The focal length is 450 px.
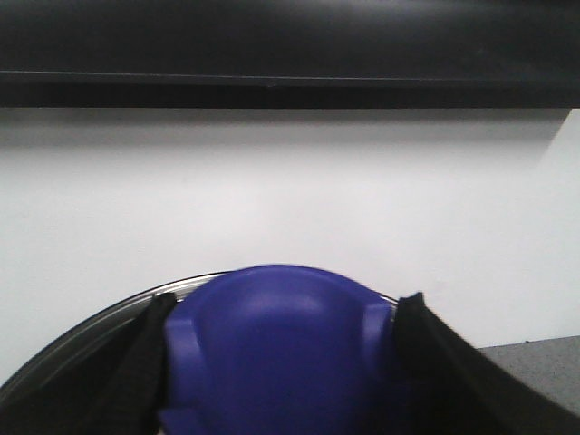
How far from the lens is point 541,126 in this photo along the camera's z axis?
1.409ft

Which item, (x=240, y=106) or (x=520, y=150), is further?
(x=520, y=150)

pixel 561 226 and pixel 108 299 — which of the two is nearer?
pixel 108 299

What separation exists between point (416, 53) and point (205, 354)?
284 mm

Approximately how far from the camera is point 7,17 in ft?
0.869

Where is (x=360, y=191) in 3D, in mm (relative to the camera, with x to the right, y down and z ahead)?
(65, -7, 414)

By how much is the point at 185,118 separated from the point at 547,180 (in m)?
0.361

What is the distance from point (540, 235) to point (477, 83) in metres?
0.240

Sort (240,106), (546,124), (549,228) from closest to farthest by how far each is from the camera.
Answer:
1. (240,106)
2. (546,124)
3. (549,228)

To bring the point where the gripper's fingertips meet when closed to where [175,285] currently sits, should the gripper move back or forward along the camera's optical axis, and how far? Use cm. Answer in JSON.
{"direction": "forward", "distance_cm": 4.7}

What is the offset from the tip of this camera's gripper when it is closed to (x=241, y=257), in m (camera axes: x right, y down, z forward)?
(-0.045, 0.021, 0.297)

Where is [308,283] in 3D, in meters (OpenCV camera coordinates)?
(0.005, 0.022, 0.117)

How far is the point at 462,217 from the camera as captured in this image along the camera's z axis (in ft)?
1.480

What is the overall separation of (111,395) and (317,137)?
0.330 meters

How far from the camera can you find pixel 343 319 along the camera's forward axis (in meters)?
0.111

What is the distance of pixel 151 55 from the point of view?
0.280 meters

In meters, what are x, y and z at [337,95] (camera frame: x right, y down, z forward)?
(0.032, -0.071, 0.307)

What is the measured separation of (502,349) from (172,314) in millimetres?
537

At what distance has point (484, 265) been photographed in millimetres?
482

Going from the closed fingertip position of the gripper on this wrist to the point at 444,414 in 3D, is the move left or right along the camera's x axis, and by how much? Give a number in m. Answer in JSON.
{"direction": "right", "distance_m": 0.029}

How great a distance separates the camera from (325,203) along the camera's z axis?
1.348 ft

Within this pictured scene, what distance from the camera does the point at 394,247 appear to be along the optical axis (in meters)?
0.448

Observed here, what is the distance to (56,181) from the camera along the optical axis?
34.9cm

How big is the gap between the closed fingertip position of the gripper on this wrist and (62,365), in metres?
0.077

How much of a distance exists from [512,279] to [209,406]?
0.484 m

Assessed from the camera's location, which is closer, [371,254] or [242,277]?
[242,277]

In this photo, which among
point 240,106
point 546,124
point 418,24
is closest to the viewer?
point 240,106
